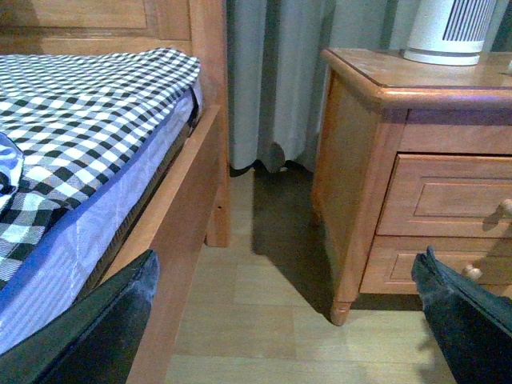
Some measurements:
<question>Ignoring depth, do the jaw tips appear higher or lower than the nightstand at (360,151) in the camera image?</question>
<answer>The jaw tips are lower in the camera image.</answer>
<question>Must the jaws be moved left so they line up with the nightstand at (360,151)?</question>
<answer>Nope</answer>
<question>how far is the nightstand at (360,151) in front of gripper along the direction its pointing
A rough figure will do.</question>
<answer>Still 38 cm.</answer>
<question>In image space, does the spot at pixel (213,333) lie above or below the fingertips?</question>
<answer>The spot at pixel (213,333) appears below the fingertips in the image.</answer>
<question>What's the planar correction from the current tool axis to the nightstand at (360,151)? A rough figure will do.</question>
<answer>The gripper should go 15 cm to the right and 11 cm down.</answer>
